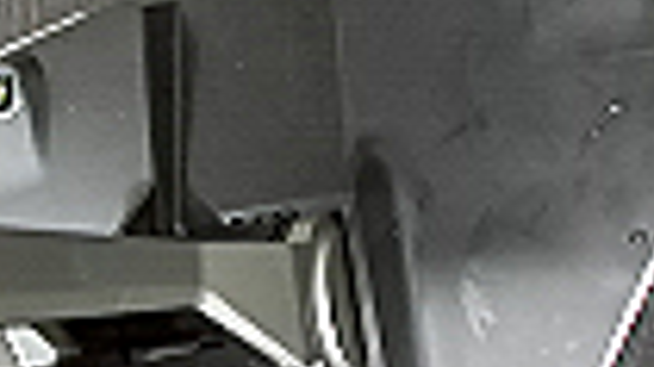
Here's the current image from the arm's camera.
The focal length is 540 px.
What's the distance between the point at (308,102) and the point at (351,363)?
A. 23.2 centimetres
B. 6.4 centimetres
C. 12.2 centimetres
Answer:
A
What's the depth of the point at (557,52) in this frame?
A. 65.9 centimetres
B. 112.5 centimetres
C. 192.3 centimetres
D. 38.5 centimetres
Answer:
D
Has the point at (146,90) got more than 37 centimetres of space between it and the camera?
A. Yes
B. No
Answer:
A
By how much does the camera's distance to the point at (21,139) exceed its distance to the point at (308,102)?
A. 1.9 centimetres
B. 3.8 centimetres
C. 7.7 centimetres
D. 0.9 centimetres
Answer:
C
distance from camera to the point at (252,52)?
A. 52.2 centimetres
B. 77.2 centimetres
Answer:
A
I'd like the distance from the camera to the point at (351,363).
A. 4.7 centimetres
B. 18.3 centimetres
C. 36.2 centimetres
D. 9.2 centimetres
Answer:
C
